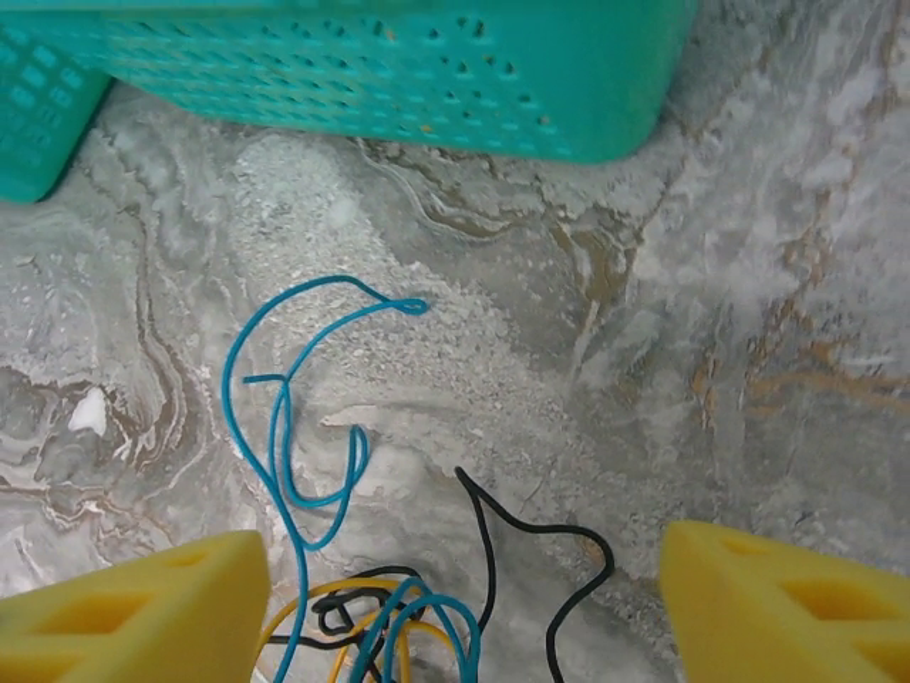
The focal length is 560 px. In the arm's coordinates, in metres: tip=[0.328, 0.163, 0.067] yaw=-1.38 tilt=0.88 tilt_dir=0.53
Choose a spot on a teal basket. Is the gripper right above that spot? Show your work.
Teal basket: pixel (545, 78)
Going straight down, the gripper lands at: (540, 554)
Gap right in the image ~ 0.022 m
Gap up in the image ~ 0.089 m
Image right, in the arm's axes = (cos(yaw), sin(yaw)) = (cos(-1.38), sin(-1.38)) = (0.190, -0.982)
Image up, in the arm's axes = (-sin(yaw), cos(yaw)) = (0.982, 0.190)
Move = gap right * image right + gap up * image up = 0.022 * (0.190, -0.982) + 0.089 * (0.982, 0.190) = (0.092, -0.005) m
Target = tip + move = (0.328, 0.163) + (0.092, -0.005) = (0.420, 0.158) m
Distance to move = sqrt(0.092**2 + (-0.005)**2) = 0.092 m
Lined up (within 0.02 m)? 0.092 >= 0.02, so no
